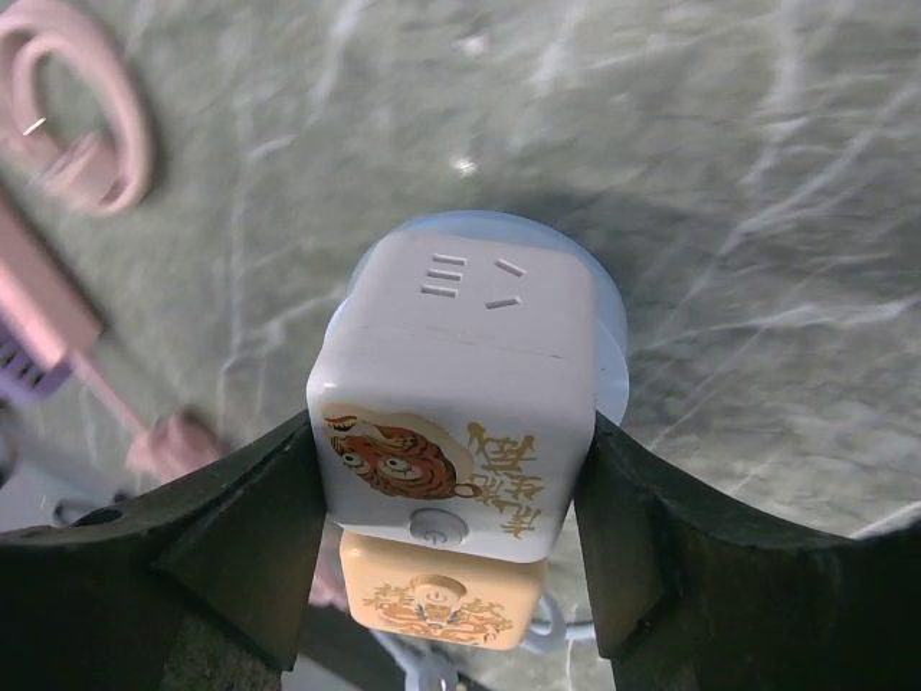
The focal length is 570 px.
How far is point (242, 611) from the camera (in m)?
0.090
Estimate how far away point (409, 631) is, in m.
0.172
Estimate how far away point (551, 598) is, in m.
0.314
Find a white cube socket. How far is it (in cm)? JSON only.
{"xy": [452, 380], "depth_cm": 10.6}
